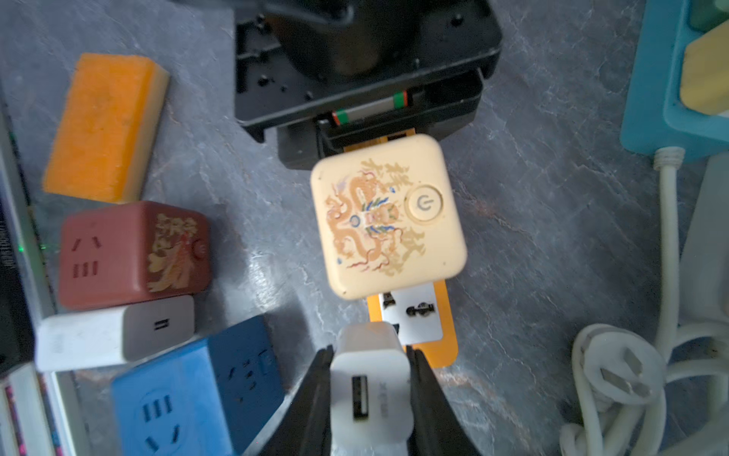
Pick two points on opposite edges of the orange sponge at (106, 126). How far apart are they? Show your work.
Physical size ≈ 11.3 cm
Opposite edges: (88, 199), (125, 55)
Apparent size = sqrt((125 - 88)^2 + (199 - 55)^2) = 149 px
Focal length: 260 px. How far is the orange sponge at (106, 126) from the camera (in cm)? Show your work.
Distance = focal length * physical size / apparent size = 260 * 11.3 / 149 = 19.7 cm
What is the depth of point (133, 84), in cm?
20.5
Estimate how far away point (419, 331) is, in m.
0.148
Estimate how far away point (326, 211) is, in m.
0.099
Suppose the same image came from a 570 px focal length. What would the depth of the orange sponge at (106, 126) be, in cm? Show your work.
Distance = focal length * physical size / apparent size = 570 * 11.3 / 149 = 43.2 cm
